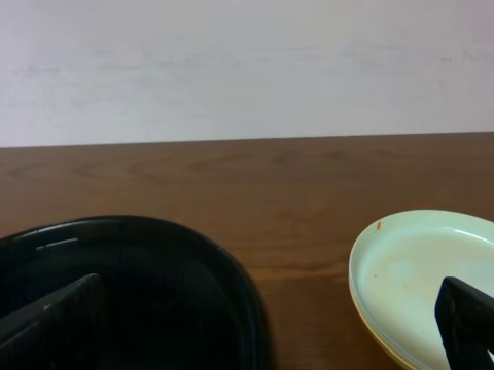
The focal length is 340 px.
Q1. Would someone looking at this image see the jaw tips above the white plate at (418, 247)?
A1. no

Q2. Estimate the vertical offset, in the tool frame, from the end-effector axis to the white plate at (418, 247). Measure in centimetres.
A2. 12.5 down

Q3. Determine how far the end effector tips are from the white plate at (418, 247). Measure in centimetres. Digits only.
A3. 28.4

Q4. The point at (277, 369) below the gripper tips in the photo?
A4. yes

